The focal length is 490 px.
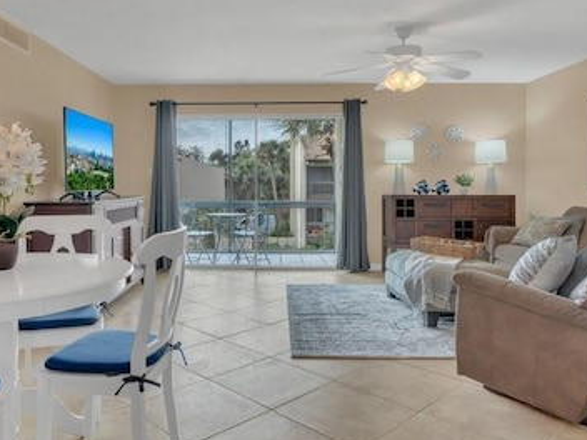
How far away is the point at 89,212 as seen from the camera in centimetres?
380

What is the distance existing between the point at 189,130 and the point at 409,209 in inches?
117

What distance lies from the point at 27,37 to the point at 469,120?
5.12 meters

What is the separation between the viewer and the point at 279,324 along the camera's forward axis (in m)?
3.86

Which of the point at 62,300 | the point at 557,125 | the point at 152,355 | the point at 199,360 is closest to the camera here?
the point at 62,300

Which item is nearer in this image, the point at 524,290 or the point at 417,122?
the point at 524,290

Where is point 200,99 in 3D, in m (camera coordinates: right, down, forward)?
(-1.21, -1.56, 6.11)

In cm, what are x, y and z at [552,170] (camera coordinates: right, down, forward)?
(292, -58, 583)

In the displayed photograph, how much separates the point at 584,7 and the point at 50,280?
158 inches

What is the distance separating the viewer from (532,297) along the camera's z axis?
2.46 m

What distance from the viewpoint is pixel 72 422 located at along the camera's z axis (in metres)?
2.07

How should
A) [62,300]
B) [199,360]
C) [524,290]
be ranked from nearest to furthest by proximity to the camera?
1. [62,300]
2. [524,290]
3. [199,360]

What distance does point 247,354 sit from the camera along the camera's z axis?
10.5 feet

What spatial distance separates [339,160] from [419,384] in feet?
12.9

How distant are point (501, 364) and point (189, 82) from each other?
4.76m

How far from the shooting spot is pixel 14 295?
1382mm

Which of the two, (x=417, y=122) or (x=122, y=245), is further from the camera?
(x=417, y=122)

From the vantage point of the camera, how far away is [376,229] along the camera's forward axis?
635 centimetres

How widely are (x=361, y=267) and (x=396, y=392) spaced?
11.4ft

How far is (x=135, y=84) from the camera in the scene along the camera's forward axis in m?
5.97

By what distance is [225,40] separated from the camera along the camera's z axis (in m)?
4.23

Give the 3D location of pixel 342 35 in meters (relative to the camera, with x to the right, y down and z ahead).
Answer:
(0.41, -1.60, 4.19)

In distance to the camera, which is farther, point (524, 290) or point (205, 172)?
point (205, 172)
